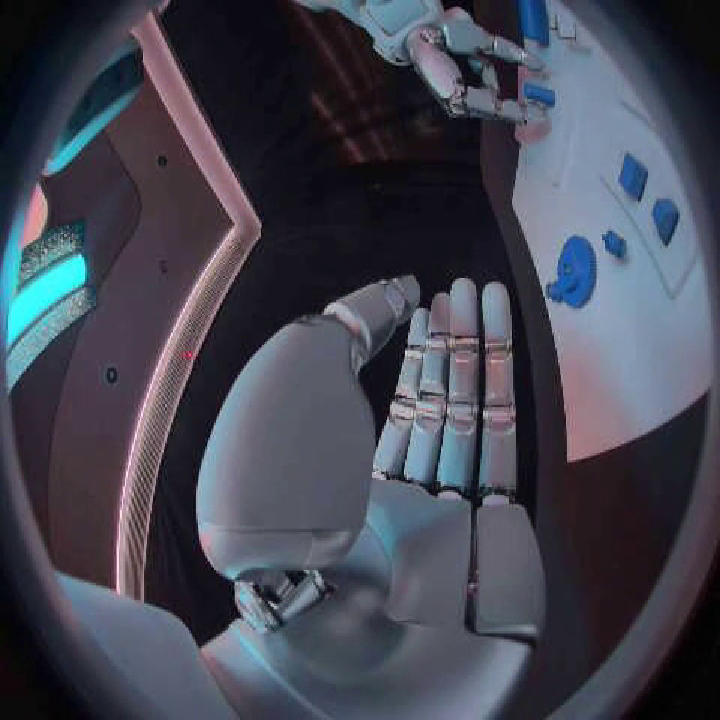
<question>Is the spot at pixel (198, 225) or the spot at pixel (527, 222) the nearer one?</question>
<answer>The spot at pixel (527, 222)</answer>
<question>Is the spot at pixel (525, 195) or the spot at pixel (222, 269) the nearer one?</question>
<answer>The spot at pixel (525, 195)</answer>
<question>Looking at this photo, what's the depth of the spot at pixel (224, 204)? [cm]</question>
<answer>119.7 centimetres</answer>
<question>how far away is the spot at pixel (203, 258) from the camera in this shot
[cm]</question>
<answer>112.4 centimetres</answer>
<question>Not the pixel distance, the real one: how far is the spot at pixel (224, 204) from the spot at pixel (527, 222)? [cm]</question>
<answer>182.4 centimetres</answer>
<question>Depth to the spot at pixel (221, 159), please. [cm]</question>
<answer>112.6 centimetres</answer>
